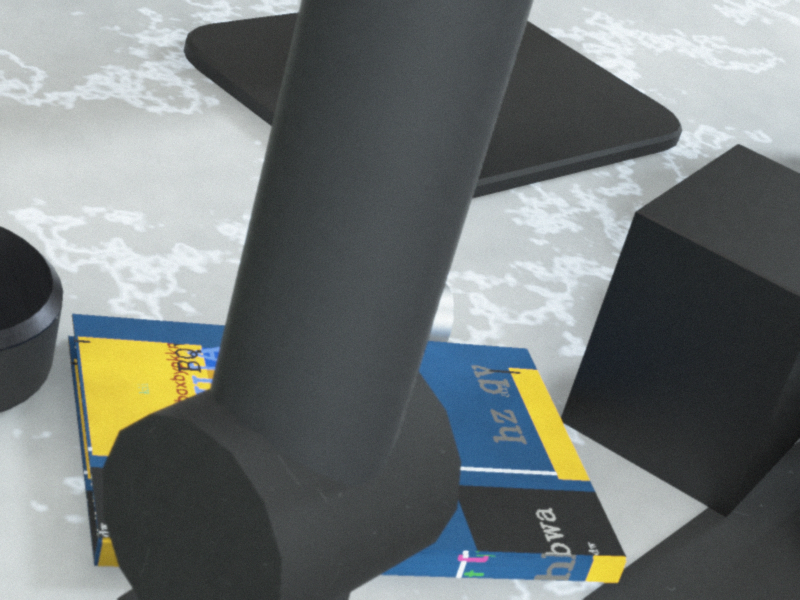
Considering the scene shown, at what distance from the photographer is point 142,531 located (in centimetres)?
41.6

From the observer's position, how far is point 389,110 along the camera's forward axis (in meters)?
0.350

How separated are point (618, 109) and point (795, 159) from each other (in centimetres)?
10.3

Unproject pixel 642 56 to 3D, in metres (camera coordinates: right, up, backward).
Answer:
(0.137, 0.138, -0.989)

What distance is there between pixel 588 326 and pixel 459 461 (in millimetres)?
296

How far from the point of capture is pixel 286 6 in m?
0.925

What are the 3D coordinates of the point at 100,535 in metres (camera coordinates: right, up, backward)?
(-0.090, -0.071, -0.524)

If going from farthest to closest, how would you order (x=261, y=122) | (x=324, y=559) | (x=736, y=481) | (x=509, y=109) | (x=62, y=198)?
(x=509, y=109), (x=261, y=122), (x=62, y=198), (x=736, y=481), (x=324, y=559)

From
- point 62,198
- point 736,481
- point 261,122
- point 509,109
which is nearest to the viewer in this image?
point 736,481

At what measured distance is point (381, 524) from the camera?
41.4 centimetres

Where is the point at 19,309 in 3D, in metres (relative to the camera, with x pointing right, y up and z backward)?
(-0.124, -0.003, -0.570)

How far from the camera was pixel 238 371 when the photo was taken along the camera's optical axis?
15.54 inches

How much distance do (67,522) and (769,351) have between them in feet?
0.792

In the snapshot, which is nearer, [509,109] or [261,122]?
[261,122]

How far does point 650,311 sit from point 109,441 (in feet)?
0.638

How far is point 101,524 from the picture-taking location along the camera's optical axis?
52.8 cm

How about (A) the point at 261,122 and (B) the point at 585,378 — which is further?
(A) the point at 261,122

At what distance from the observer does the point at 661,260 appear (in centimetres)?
60.8

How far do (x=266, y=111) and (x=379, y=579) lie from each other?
12.05 inches

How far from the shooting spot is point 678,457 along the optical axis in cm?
63.1

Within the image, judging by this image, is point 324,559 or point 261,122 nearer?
point 324,559

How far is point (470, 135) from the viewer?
14.19 inches

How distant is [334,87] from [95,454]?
9.40 inches
